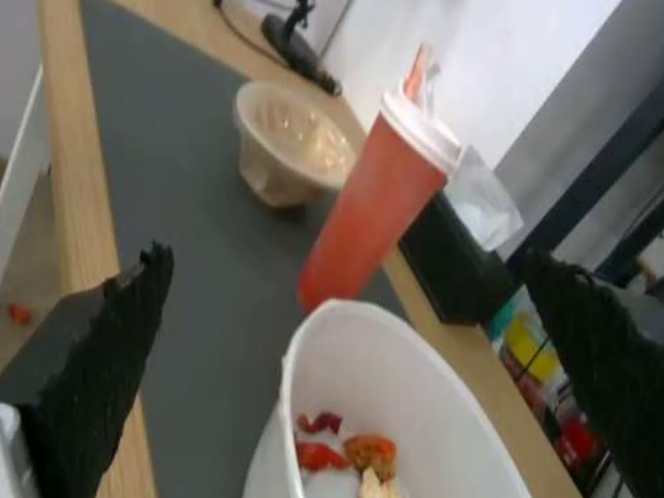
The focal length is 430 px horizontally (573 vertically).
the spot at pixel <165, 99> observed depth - 53.2 centimeters
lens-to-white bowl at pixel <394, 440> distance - 39.0 centimeters
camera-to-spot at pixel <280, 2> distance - 128.5 centimeters
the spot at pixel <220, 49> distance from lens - 73.3 centimeters
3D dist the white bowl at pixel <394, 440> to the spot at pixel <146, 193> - 29.6 centimeters
